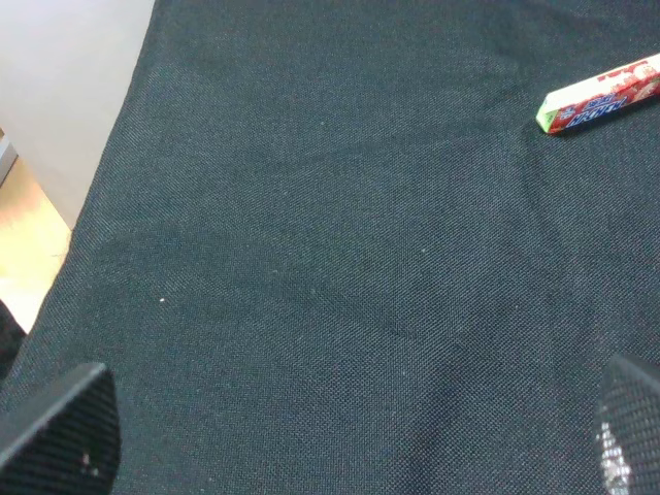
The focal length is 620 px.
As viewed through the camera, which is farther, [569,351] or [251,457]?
[569,351]

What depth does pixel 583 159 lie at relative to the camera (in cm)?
46.0

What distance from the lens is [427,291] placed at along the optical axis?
0.40 m

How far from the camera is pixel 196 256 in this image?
412 mm

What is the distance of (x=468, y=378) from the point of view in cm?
37.3

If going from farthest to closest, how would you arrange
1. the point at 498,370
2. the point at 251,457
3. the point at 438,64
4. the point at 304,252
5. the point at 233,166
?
the point at 438,64 > the point at 233,166 > the point at 304,252 > the point at 498,370 > the point at 251,457

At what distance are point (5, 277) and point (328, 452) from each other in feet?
3.48

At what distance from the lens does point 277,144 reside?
46.2 centimetres

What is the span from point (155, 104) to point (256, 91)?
0.08 metres

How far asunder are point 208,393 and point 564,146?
30.8 centimetres

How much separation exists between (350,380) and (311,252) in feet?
0.30

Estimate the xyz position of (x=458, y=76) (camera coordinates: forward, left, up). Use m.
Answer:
(0.500, -0.098, 0.139)

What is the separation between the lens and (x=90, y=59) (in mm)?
781

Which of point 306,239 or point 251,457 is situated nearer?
point 251,457

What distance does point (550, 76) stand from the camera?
502 mm

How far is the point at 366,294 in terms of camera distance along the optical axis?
15.72 inches

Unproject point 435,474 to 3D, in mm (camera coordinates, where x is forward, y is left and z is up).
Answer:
(344, -55, -122)

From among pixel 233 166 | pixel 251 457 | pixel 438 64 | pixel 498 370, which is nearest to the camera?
pixel 251 457

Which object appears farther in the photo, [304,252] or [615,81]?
[615,81]

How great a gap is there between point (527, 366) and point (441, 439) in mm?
71

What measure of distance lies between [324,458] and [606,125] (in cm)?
32.4

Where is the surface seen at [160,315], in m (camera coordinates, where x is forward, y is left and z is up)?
(0.391, 0.109, -0.040)

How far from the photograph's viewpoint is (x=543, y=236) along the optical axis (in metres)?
0.43
